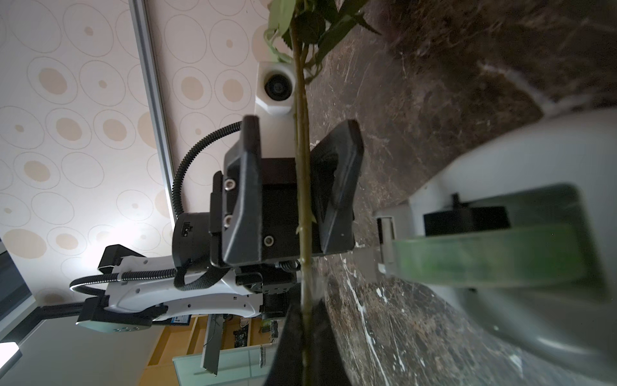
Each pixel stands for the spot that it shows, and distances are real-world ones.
Operator: Measure how far the spot at (x=218, y=122) and the spot at (x=62, y=242) are from each other. No need to be exact.
Robot: 63 centimetres
Operator: Which is closer to the camera if you compare the spot at (x=216, y=197) and the spot at (x=218, y=122)?
Robot: the spot at (x=216, y=197)
Operator: Checking: how far is the spot at (x=165, y=282) from my camera right now? No need to be exact.
Robot: 28 centimetres
Operator: Depth estimate for the spot at (x=103, y=160), please. No need to be exact.
Robot: 64 centimetres
Operator: Please compute the straight-line distance between the spot at (x=85, y=253) and the spot at (x=69, y=230). No need to be exact.
Robot: 9 centimetres
Operator: i need the depth for the spot at (x=85, y=253)
No need to be exact.
Robot: 73 centimetres
Operator: Does the spot at (x=62, y=242) lie beyond 44 centimetres of the camera?
Robot: yes
